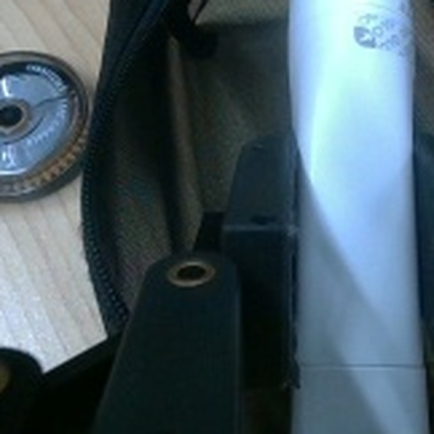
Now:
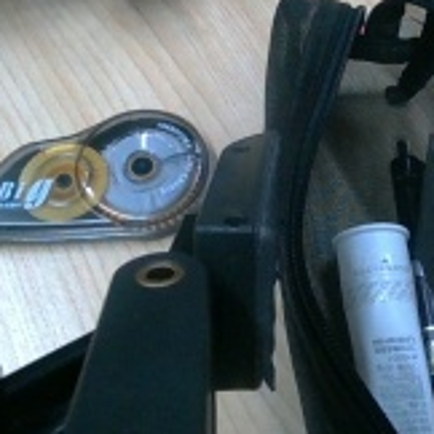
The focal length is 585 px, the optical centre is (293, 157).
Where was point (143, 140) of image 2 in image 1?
[10, 86]
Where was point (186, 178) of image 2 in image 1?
[58, 125]
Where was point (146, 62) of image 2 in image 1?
[28, 1]
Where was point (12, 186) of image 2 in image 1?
out of view
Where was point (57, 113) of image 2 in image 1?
out of view
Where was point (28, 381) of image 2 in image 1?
on the gripper
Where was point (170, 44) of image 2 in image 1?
out of view
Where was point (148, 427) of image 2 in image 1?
on the gripper
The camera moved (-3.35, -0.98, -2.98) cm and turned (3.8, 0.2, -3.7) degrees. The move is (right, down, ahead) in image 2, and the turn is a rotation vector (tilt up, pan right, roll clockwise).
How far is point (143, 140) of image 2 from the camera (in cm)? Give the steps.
Same point in image 1: (10, 86)
Lens distortion: small
Without the rotation = (10, 86) rotated by (-3.8, -0.2, 3.7) degrees = (13, 107)
Parallax in x = 13 − 143 = -130 px
Pixels from centre = 13 − 293 = -280 px
Depth = (focal length × move right − pixels from centre × move ahead) / parallax = (585 × (-3.35) − (-280) × (-2.98)) / (-130) = (-1959.75 − 834.4) / (-130) = -2794.15 / (-130) = 21.5 cm
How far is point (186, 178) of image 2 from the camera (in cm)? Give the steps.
Same point in image 1: (58, 125)
Lens distortion: small
Without the rotation = (58, 125) rotated by (-3.8, -0.2, 3.7) degrees = (57, 149)
Parallax in x = 57 − 186 = -129 px
Pixels from centre = 57 − 293 = -236 px
Depth = (focal length × move right − pixels from centre × move ahead) / parallax = (585 × (-3.35) − (-236) × (-2.98)) / (-129) = (-1959.75 − 703.28) / (-129) = -2663.03 / (-129) = 20.6 cm
